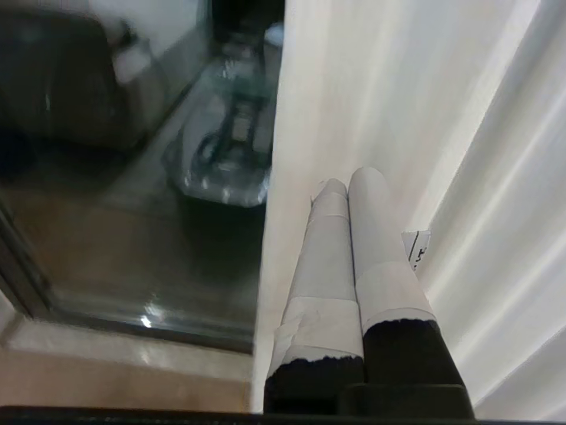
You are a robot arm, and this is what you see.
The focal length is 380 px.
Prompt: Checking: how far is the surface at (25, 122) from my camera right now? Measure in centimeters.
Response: The surface at (25, 122) sits about 71.1 cm away.

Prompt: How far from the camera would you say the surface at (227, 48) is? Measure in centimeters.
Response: Looks like 53.0 cm.

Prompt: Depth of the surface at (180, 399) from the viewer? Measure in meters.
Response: 1.048 m or so.

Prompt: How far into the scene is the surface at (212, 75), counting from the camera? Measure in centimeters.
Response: Roughly 56.0 cm from the viewpoint.

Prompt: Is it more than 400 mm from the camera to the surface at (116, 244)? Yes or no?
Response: Yes.

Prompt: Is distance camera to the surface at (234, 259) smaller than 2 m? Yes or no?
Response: Yes.

